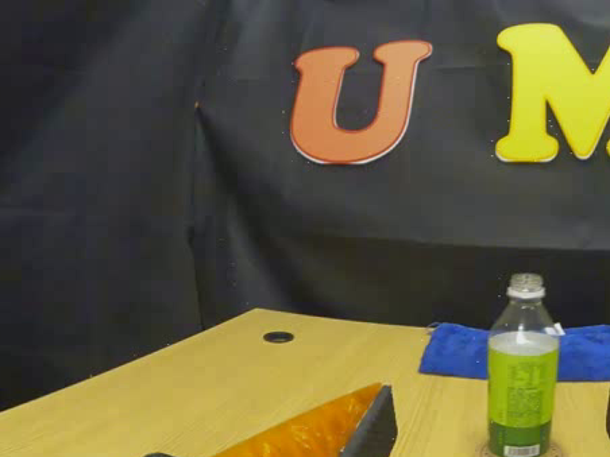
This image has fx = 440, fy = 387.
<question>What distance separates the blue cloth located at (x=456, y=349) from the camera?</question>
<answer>Approximately 56.7 cm</answer>
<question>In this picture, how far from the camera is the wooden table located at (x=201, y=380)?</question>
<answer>Approximately 52.2 cm</answer>
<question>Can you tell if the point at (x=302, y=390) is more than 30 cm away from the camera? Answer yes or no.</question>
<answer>Yes</answer>
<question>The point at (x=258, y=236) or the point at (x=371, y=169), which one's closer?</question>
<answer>The point at (x=371, y=169)</answer>
